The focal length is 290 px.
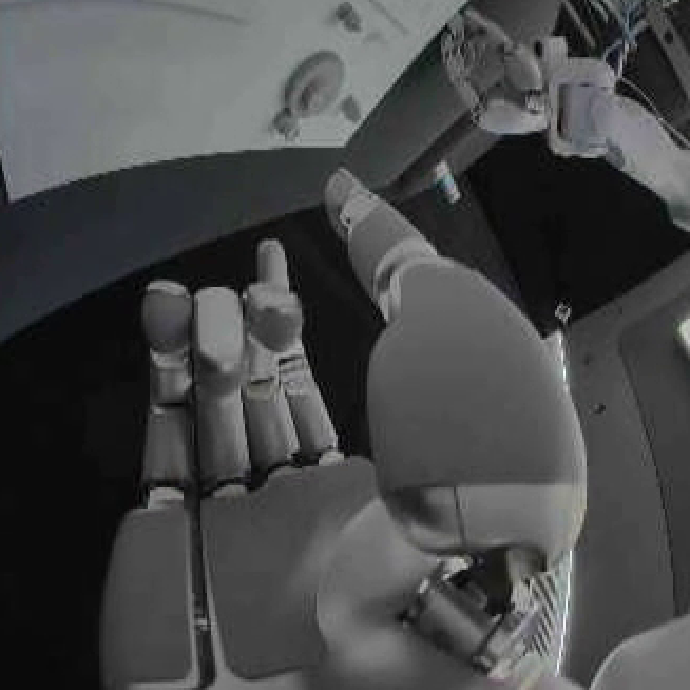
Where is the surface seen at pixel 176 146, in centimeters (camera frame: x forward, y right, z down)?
(16.9, -12.9, -11.6)

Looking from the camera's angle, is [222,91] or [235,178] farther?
[235,178]

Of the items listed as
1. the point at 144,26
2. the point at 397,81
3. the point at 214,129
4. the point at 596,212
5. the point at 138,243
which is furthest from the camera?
the point at 596,212

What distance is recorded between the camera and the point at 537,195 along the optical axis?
2.45m

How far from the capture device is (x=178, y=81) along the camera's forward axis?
0.407 ft

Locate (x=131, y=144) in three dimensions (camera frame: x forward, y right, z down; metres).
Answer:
(0.137, -0.143, -0.102)

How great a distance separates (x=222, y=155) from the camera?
222mm

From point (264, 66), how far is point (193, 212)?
0.510 feet

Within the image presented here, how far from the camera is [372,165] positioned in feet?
1.76

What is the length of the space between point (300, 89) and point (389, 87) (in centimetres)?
17.1

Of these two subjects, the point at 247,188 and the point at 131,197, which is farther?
the point at 247,188

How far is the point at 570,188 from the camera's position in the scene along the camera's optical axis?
212.3cm

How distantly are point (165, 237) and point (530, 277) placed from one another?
3.46 meters

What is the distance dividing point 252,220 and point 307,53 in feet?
0.79

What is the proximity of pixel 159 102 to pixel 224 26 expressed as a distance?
0.184 ft

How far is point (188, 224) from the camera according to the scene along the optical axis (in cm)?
27.7

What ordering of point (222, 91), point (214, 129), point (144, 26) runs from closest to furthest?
point (144, 26) → point (222, 91) → point (214, 129)

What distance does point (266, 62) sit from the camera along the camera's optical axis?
6.24 inches

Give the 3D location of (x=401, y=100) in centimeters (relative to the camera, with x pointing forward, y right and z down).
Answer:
(35.8, 8.8, -29.3)

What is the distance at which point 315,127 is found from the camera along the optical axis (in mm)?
282

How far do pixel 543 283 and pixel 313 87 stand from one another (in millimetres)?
3382

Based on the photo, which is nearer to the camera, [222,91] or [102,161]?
[102,161]

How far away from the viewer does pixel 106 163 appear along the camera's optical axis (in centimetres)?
13.1
